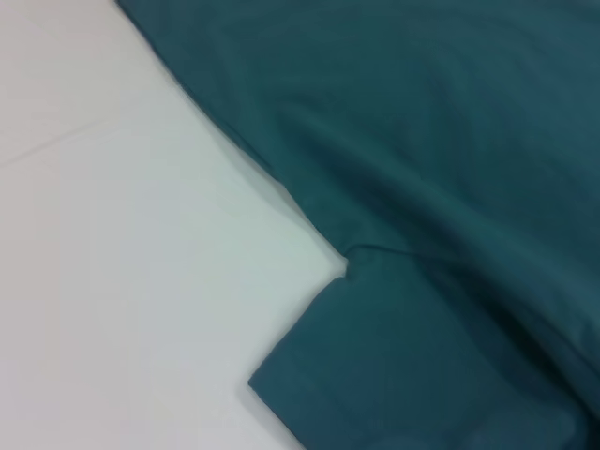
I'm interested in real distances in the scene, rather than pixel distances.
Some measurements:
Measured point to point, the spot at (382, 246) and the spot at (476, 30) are 158 mm apart.
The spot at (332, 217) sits 284 mm from the camera.
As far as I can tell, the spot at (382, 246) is 275 mm from the camera.
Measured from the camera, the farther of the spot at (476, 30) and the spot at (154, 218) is the spot at (476, 30).
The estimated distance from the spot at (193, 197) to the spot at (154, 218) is 23 mm.
